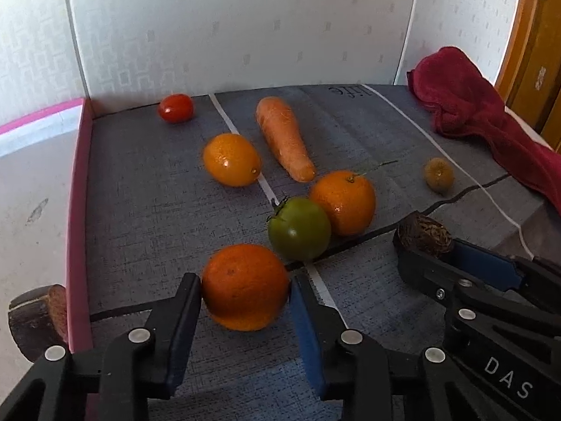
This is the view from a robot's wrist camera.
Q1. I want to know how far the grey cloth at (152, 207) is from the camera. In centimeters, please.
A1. Its depth is about 17.6 centimeters.

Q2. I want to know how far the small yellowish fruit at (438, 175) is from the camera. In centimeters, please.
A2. Its depth is about 18.3 centimeters.

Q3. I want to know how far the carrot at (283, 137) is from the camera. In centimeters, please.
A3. Its depth is about 19.8 centimeters.

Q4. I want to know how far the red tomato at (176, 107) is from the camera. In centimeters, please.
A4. Its depth is about 23.1 centimeters.

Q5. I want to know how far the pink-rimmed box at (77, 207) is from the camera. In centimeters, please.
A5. Its depth is about 15.2 centimeters.

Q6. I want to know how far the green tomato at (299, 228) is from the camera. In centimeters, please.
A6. Its depth is about 13.6 centimeters.

